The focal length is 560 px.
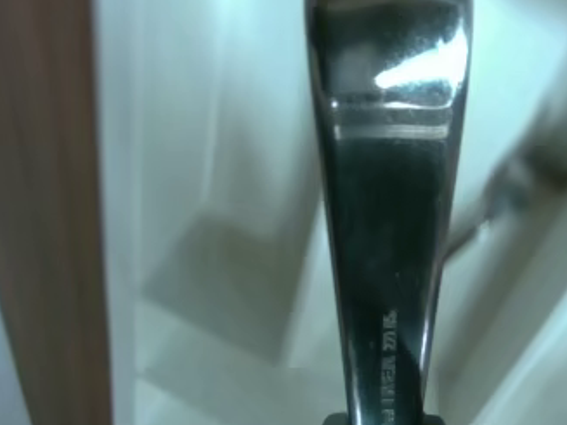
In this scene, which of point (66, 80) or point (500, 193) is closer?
point (500, 193)

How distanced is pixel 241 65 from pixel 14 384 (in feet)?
1.689

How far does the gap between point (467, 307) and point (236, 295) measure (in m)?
0.134

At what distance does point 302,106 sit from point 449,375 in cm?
16.9

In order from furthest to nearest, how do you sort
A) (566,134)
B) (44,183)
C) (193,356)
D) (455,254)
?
(44,183), (193,356), (455,254), (566,134)

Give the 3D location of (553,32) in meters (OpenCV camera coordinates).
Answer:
(0.102, -0.068, 0.201)

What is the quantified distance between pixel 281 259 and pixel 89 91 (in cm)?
15.0

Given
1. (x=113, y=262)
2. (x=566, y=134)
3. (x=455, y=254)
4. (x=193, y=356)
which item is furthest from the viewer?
(x=193, y=356)

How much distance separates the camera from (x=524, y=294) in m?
0.252

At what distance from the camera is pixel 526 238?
0.803ft

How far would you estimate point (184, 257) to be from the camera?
1.152 feet

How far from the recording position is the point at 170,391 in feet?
1.306

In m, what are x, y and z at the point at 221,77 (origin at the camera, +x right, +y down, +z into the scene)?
(-0.030, -0.069, 0.299)

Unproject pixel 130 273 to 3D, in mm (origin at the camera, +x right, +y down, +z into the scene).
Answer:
(-85, 35, 340)

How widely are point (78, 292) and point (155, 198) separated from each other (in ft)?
0.690

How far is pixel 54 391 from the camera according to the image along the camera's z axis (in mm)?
616

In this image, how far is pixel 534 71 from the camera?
0.211 metres

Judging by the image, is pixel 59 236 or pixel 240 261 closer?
pixel 240 261

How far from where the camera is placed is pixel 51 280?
19.63 inches

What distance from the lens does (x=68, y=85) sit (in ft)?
1.192

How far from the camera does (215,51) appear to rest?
0.951ft

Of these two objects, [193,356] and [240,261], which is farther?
[193,356]

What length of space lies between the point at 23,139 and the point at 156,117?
0.178 meters
